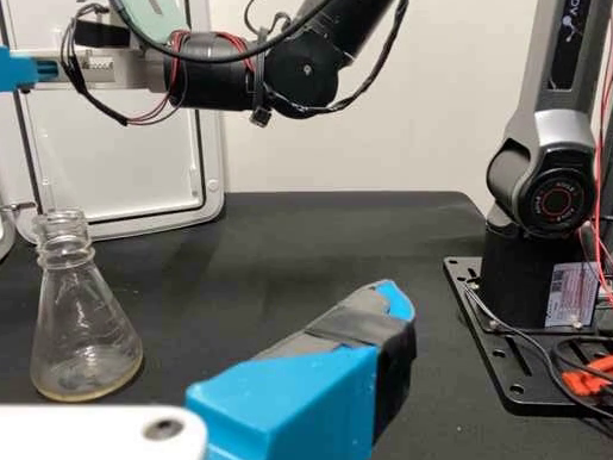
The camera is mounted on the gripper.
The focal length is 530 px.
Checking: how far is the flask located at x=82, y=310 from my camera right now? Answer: 37.4 cm
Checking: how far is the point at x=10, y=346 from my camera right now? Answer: 45.0 cm
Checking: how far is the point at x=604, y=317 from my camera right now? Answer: 46.6 cm
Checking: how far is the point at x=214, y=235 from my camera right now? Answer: 71.7 cm
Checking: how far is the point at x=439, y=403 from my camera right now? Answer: 37.9 cm
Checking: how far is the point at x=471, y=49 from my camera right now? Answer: 84.1 cm
